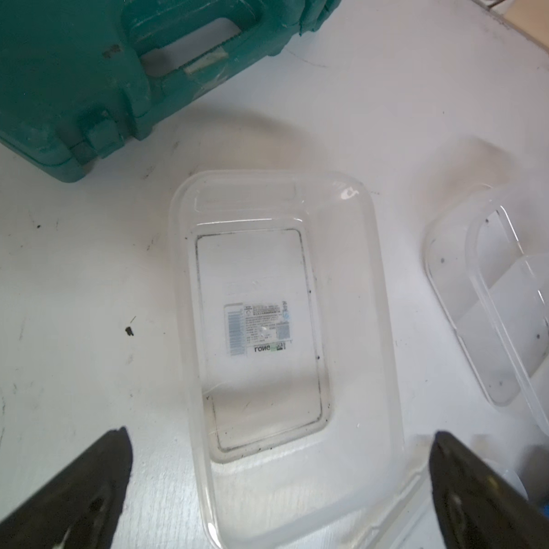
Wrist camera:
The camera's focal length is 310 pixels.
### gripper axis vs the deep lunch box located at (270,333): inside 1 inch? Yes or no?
no

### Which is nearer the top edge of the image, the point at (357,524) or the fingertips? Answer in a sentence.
The fingertips are closer to the top edge than the point at (357,524).

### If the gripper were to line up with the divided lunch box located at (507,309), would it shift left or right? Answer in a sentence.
I'd say right.

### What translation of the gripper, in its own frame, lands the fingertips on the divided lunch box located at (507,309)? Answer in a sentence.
Go 9.3 inches to the right, 3.3 inches down and 8.0 inches forward.

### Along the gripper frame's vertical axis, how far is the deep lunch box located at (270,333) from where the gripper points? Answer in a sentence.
The gripper's vertical error to the deep lunch box located at (270,333), expressed in its own frame, is 1.9 inches down.

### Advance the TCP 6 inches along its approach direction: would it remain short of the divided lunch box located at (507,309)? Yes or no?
yes

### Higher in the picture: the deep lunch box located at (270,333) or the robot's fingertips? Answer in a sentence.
In the picture, the deep lunch box located at (270,333) appears higher than the robot's fingertips.

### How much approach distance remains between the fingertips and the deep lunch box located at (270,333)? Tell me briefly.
4.7 inches ahead.

